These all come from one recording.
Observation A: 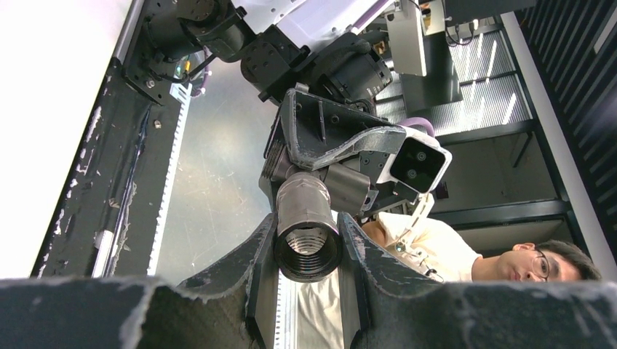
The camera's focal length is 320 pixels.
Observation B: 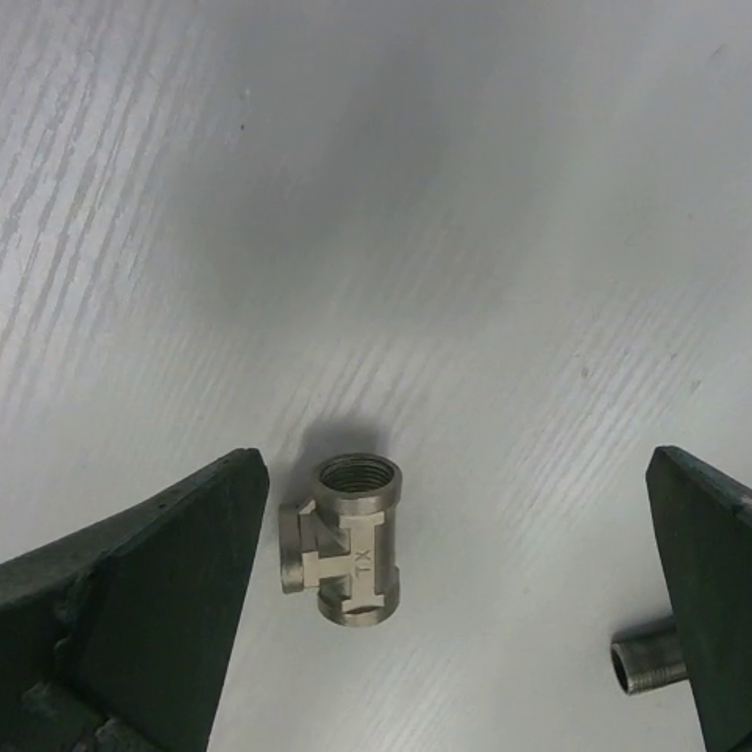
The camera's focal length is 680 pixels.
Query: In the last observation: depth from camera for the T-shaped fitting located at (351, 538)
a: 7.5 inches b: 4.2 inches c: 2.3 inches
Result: a: 7.5 inches
